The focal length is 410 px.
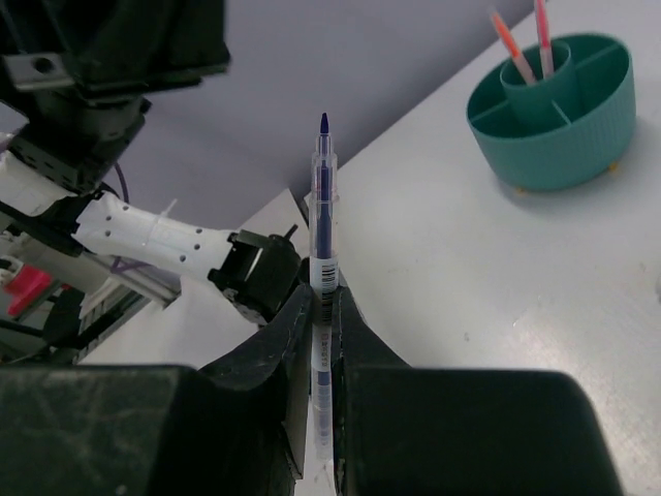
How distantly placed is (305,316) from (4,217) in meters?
0.464

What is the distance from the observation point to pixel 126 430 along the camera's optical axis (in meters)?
0.031

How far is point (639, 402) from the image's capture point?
290 mm

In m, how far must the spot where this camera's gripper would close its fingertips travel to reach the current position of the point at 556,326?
0.286

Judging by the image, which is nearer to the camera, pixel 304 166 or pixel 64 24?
pixel 64 24

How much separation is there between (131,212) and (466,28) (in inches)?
23.53

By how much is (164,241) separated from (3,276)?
104.0cm

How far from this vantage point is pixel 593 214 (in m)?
0.392

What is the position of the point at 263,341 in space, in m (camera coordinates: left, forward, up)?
(0.017, 0.093, -0.022)

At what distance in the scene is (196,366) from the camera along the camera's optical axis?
59.7cm

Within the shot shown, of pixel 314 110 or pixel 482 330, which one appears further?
pixel 314 110

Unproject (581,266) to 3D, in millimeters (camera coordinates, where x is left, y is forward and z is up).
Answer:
(-223, 369, -19)

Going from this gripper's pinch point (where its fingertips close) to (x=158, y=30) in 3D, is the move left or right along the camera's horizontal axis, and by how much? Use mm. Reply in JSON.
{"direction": "left", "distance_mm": 52}

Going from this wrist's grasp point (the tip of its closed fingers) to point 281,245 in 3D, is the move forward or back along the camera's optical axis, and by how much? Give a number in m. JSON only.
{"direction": "forward", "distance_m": 0.281}

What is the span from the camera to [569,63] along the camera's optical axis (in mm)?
361

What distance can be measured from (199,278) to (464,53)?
58.5 cm

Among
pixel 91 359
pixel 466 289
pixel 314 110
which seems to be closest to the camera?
pixel 466 289

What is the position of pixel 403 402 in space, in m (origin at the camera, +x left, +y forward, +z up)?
(-0.005, 0.032, -0.012)

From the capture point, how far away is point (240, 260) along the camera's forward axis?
41.9cm

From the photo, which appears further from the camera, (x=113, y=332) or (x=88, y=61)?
(x=113, y=332)

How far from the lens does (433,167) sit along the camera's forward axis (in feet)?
1.834

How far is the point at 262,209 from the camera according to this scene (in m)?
0.744

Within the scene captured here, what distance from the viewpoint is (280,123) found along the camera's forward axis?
667 mm

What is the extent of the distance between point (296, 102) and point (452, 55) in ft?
0.935

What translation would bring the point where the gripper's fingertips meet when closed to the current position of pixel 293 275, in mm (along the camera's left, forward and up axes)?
(43, 285, -13)

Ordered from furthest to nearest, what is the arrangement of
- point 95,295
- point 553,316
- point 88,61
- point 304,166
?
point 95,295
point 304,166
point 553,316
point 88,61

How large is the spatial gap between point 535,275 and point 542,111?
6.21 inches
